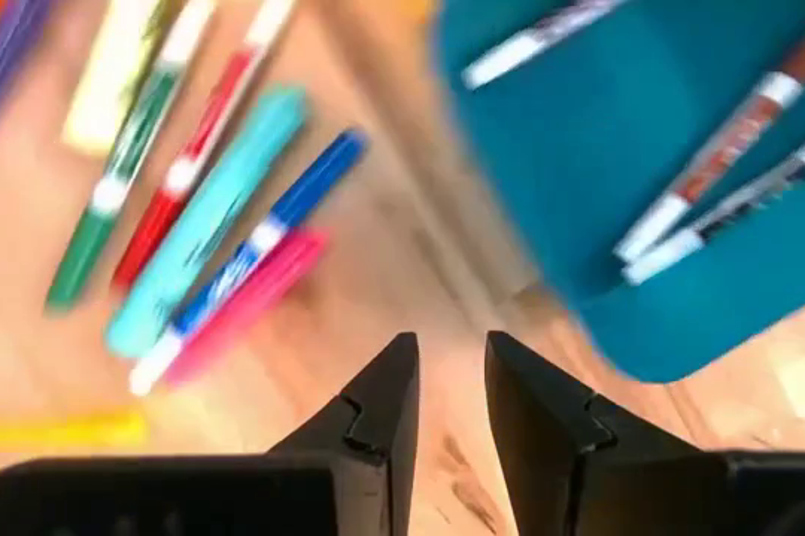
To make space for a caption beside the green marker at (160,90), away from the blue marker at (292,207), should the image be padded on the left or right edge?
left
If I pad the canvas so the red marker at (170,198) ends up centred, which side needs no padding, right or left?
right
If you cut the picture in two and binned the half without the yellow marker at (130,36), which half, left or right, did you bin?
right
Suppose the image is mirrored across its horizontal midline. Is the brown marker at (780,88) then right or left of centre?
right
Which direction should a lid resting on the blue marker at (292,207) be shifted in the image to cover the green marker at (160,90) instead, left or right?
left
Which way should the camera pan to push the yellow marker at (130,36) out of the frame as quickly as possible: right or left?
right
